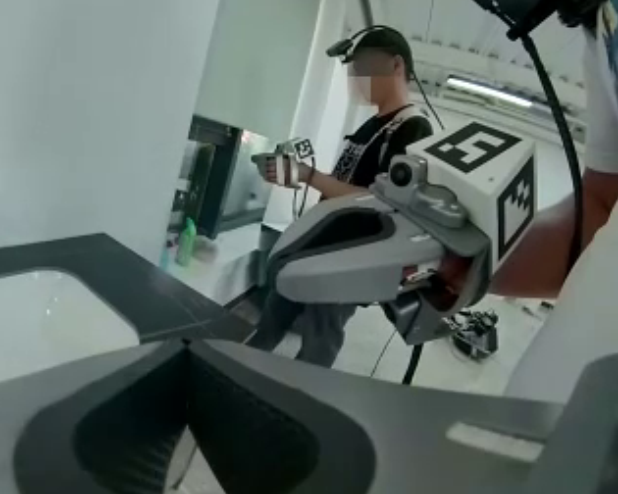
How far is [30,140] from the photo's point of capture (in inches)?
14.16

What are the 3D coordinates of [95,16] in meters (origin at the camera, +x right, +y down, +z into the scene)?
(-0.391, -0.472, 0.376)

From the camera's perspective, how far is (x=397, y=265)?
173mm

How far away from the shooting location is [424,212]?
20.5cm

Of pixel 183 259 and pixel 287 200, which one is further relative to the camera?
pixel 287 200

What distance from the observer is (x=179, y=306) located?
0.517m

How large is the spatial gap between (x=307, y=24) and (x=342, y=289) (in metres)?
2.214

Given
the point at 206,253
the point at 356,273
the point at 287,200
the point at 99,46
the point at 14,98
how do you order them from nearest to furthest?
the point at 356,273 < the point at 14,98 < the point at 99,46 < the point at 206,253 < the point at 287,200

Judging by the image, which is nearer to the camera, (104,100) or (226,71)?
(104,100)

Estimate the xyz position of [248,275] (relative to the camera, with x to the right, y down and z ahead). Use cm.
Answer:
(-36.4, 18.1, 183.5)

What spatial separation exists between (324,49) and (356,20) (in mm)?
842

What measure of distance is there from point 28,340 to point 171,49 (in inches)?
30.51

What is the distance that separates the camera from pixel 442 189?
21.1cm

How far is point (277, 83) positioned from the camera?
1664 mm

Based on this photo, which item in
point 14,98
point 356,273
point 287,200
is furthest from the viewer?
point 287,200

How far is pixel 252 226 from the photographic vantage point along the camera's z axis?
219.9 cm

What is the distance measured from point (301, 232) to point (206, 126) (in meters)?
1.313

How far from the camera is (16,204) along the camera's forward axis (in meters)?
0.379

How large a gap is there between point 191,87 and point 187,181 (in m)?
0.785

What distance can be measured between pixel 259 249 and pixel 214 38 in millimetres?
1221

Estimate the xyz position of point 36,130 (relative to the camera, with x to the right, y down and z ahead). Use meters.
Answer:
(-0.496, -0.217, 0.365)

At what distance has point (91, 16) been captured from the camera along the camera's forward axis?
0.368 meters

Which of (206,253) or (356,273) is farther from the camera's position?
(206,253)
